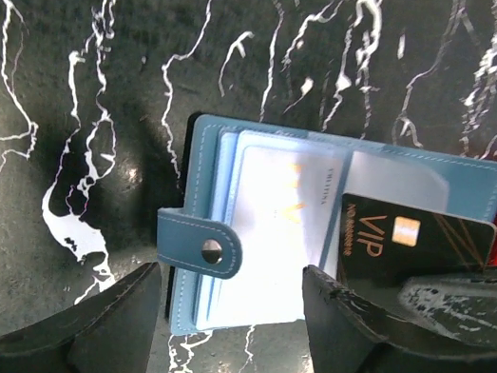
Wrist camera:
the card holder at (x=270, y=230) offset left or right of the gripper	1.9 centimeters to the right
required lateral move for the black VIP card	right
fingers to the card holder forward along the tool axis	3.0 centimeters
